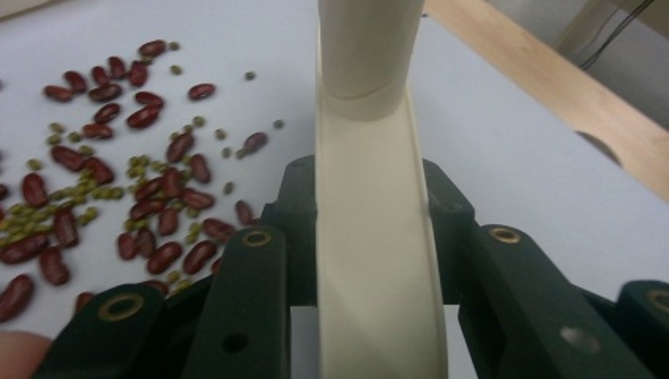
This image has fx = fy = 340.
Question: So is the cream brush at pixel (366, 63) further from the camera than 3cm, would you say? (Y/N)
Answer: Y

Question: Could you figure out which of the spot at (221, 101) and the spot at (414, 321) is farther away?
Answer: spot at (221, 101)

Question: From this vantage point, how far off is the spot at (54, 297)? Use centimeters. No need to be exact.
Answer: 12

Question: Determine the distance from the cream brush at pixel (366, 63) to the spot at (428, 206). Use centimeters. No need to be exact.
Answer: 4

